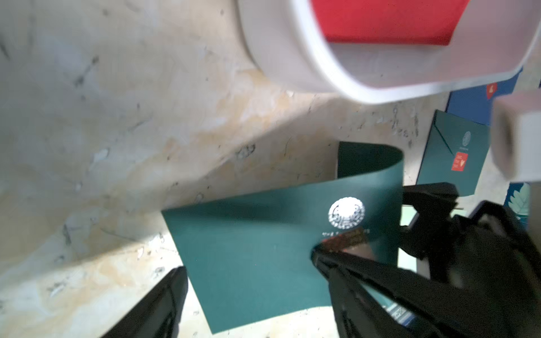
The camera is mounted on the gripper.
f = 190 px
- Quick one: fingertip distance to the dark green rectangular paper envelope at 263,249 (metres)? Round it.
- roughly 0.03 metres
